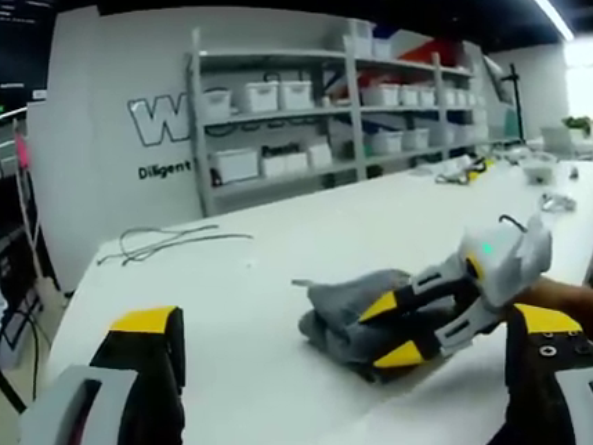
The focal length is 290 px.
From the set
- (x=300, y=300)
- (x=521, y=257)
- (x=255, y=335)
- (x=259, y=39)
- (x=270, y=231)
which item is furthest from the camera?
(x=259, y=39)

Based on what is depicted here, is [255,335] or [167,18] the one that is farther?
[167,18]

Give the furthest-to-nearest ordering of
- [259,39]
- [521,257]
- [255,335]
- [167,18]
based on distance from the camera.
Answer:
[259,39], [167,18], [255,335], [521,257]

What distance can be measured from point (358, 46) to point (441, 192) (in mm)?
2348

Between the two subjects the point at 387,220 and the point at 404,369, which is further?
the point at 387,220

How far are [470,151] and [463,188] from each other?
3810mm

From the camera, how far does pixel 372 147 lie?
3380 millimetres

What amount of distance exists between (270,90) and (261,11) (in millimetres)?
1328

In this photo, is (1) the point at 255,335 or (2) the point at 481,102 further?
(2) the point at 481,102

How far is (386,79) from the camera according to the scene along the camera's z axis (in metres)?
3.593

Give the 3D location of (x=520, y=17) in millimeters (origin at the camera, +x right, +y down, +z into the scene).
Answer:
(3488, -3216, 2778)

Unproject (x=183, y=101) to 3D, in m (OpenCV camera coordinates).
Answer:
(-1.142, -1.117, 2.539)

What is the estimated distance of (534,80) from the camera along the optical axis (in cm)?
398.4

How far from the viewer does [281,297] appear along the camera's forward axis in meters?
0.539

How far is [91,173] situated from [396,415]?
288.5 cm

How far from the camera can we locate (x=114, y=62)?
6.974ft

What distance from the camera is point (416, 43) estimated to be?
12.607 feet

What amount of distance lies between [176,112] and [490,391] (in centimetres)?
294.9

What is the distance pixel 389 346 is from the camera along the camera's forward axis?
28.5 cm

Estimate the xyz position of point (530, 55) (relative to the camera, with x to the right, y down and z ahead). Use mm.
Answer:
(4706, -3314, 3849)

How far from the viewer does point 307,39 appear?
9.789ft

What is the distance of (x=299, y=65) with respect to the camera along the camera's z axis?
282.2cm

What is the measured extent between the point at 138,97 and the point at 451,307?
2.931 meters
